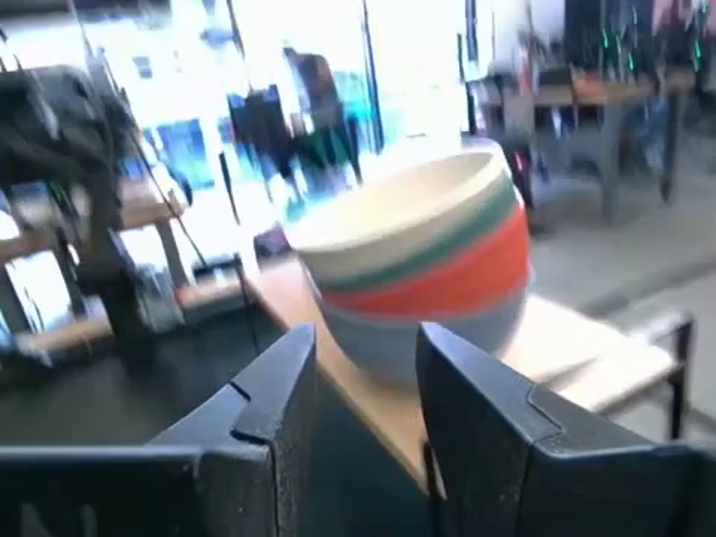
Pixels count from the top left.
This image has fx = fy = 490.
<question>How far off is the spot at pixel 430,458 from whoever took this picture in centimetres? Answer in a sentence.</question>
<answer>I'd say 24.9 cm.</answer>
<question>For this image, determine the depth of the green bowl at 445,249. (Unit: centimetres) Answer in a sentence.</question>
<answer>The green bowl at 445,249 sits about 26.4 cm away.</answer>
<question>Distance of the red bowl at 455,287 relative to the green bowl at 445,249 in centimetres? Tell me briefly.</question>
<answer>Approximately 2.4 cm.</answer>
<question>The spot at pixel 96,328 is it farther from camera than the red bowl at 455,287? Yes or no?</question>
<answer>yes</answer>
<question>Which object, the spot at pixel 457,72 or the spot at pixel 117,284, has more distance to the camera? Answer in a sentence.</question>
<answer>The spot at pixel 457,72 is more distant.</answer>
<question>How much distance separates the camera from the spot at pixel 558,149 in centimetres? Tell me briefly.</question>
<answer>Roughly 306.5 cm from the viewpoint.</answer>
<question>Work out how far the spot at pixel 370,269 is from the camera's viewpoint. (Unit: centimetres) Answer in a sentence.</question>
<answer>That's 27.3 cm.</answer>
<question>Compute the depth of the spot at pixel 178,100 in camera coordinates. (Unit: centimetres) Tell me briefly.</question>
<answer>Somewhere near 351.5 cm.</answer>
